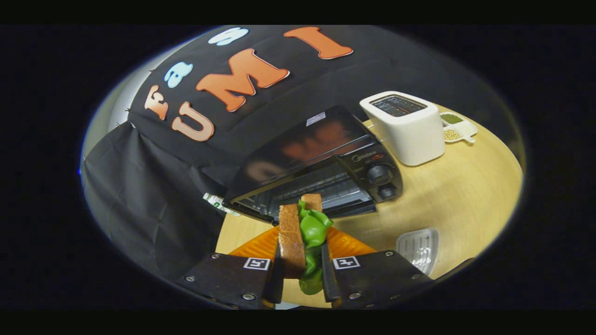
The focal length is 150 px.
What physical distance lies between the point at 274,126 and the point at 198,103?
466 millimetres

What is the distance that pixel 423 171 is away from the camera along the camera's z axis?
9.47 inches

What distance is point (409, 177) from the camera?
260 millimetres

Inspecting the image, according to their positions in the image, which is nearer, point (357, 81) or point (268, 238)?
point (268, 238)

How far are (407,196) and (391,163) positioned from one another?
0.418 feet

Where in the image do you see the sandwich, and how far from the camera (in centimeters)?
(302,237), 10.3 centimeters

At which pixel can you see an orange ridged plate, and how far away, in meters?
(347, 244), 0.094 meters

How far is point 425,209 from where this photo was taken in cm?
19.7

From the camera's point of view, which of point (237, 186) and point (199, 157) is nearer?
point (237, 186)

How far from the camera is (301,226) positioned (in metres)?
0.109

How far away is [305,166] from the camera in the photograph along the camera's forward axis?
211 millimetres

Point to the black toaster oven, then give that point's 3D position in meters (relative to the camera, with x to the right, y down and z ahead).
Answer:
(321, 162), at (0.025, -0.017, 0.198)

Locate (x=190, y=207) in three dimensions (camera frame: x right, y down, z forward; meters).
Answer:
(-1.053, 0.363, 1.118)

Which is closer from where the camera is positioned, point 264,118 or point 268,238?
point 268,238

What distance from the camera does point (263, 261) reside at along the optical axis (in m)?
0.070

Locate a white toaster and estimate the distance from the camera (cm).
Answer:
(405,126), 19.5 cm

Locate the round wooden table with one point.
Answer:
[456,195]

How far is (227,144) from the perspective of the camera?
0.845 meters

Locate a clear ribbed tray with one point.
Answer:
[419, 246]

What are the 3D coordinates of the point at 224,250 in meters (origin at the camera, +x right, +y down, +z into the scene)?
(-0.357, 0.407, 0.551)

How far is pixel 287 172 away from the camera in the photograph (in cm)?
23.0

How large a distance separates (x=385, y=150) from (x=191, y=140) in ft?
3.576

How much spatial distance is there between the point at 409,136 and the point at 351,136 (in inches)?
4.75
